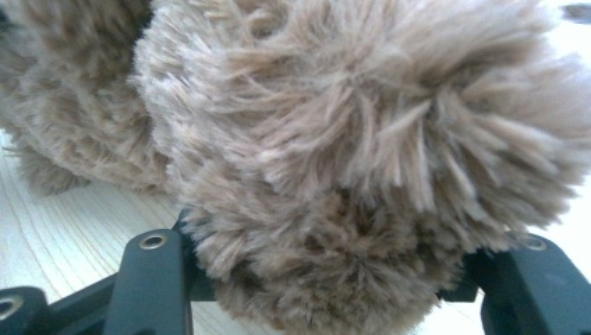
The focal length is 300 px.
Is distance camera to the plush toy @ (349, 140) smaller than 10 cm?
yes
distance camera the spot at pixel (331, 150)
Answer in a sentence.
The camera depth at the spot at pixel (331, 150) is 6.5 cm.
The spot at pixel (516, 210) — depth? Answer in a sentence.
In camera coordinates, the spot at pixel (516, 210) has a depth of 6.1 cm.
Which is farther out, the spot at pixel (167, 207) or the spot at pixel (319, 286)? Answer in a sentence.
In this photo, of the spot at pixel (167, 207) and the spot at pixel (319, 286), the more distant one is the spot at pixel (167, 207).
Determine the distance from the spot at pixel (88, 282) to the plush toy @ (349, 140). Answer in a sentence.
Between the spot at pixel (88, 282) and the plush toy @ (349, 140), the distance is 13.6 cm.
Which is the closer of the two, the spot at pixel (269, 71) or the spot at pixel (88, 282)? Answer in a sentence.
Between the spot at pixel (269, 71) and the spot at pixel (88, 282), the one more in the foreground is the spot at pixel (269, 71).
